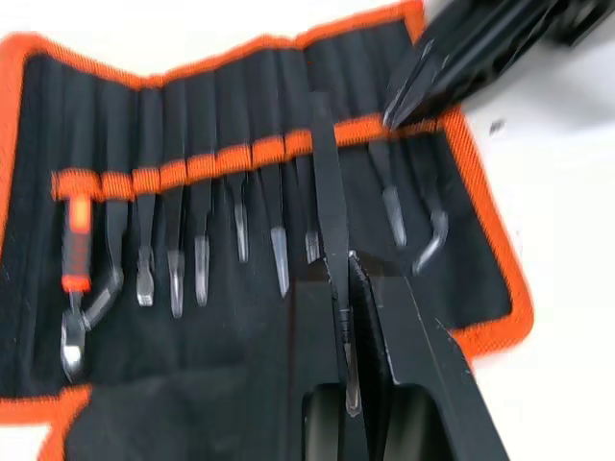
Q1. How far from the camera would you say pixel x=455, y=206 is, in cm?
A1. roughly 14.4 cm

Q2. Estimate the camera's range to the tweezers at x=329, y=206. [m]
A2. roughly 0.112 m

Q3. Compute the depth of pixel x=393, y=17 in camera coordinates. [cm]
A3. roughly 18.4 cm

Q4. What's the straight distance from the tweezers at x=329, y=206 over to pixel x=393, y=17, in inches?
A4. roughly 5.0 in

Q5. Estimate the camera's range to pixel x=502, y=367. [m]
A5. roughly 0.122 m

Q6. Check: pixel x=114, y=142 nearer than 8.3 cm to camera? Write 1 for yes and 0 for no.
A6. 0

